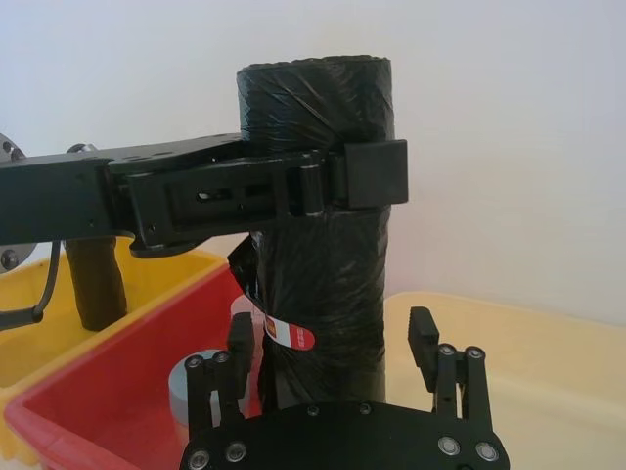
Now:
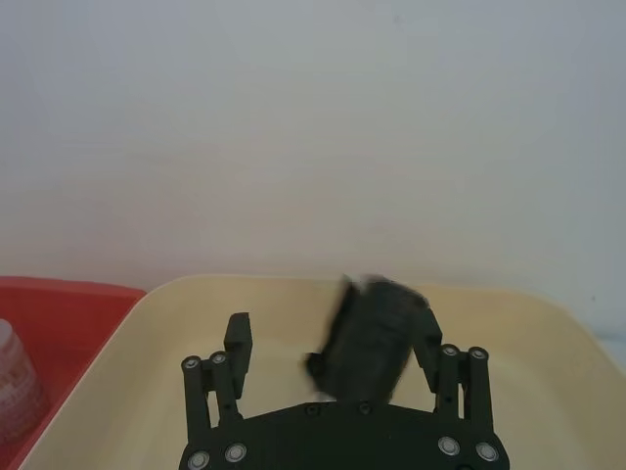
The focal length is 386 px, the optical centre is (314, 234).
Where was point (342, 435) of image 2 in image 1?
on the gripper
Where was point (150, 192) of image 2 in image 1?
hidden
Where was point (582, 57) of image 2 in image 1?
out of view
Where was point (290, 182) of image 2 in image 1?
[518, 222]
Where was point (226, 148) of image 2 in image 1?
[464, 183]
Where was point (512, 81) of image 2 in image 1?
out of view
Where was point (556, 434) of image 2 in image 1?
out of view
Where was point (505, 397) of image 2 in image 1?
out of view
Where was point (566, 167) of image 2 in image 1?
out of view
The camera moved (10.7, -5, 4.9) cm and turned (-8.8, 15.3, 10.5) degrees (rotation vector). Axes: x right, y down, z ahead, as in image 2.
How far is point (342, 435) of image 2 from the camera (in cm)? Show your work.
Match in image 1: it moves with the camera, so can't triangulate
Estimated depth ≈ 10.4 cm
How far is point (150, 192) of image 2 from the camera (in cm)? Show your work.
Match in image 1: hidden, so can't triangulate
Estimated depth ≈ 37.6 cm
